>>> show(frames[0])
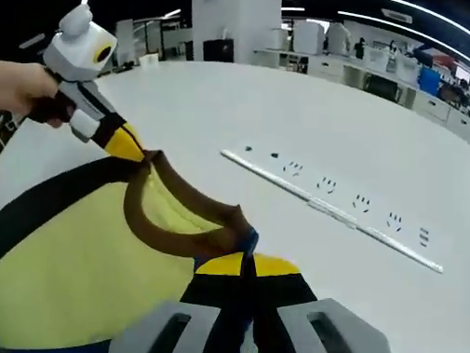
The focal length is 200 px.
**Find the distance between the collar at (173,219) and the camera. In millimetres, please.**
roughly 160 millimetres

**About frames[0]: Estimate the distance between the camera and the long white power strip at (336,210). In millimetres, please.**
roughly 162 millimetres

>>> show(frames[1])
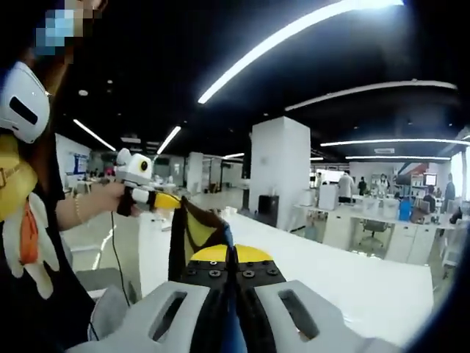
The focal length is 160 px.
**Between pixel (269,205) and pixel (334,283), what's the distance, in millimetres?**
roughly 2384 millimetres

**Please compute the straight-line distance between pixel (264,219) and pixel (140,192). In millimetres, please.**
roughly 2920 millimetres

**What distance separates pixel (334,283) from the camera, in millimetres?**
roughly 489 millimetres

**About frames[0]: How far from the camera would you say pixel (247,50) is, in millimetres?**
roughly 2258 millimetres

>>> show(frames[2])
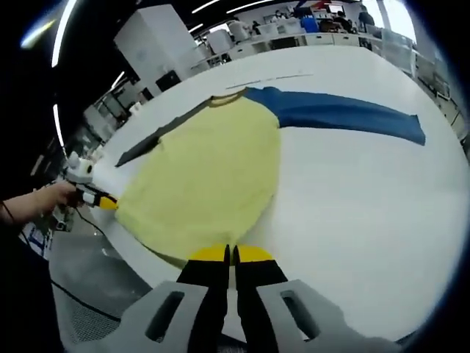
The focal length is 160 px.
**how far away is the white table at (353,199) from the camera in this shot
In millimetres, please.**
roughly 130 millimetres

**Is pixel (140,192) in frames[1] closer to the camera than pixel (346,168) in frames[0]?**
no

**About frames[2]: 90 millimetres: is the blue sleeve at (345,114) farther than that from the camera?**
yes

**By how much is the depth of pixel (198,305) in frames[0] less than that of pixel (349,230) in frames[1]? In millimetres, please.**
1713 millimetres

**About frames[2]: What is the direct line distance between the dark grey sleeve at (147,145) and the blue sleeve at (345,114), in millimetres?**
roughly 540 millimetres

